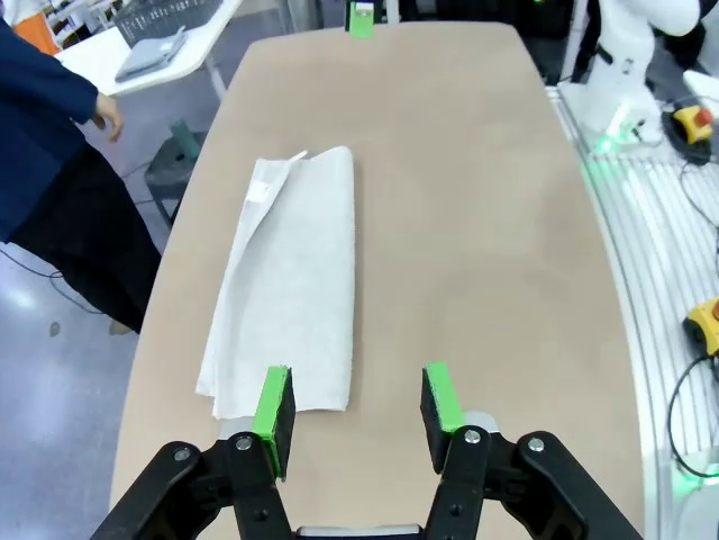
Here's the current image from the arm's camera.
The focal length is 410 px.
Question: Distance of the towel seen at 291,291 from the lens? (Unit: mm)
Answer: It's about 476 millimeters away.

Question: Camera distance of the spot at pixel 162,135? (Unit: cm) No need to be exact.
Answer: 216 centimeters or so.

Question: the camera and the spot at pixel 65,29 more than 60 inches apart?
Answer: Yes

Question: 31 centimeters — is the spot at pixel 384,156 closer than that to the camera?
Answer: No

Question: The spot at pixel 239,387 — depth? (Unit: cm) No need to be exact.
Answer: Its depth is about 43 centimeters.

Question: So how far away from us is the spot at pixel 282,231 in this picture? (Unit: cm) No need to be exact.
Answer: Its depth is about 52 centimeters.

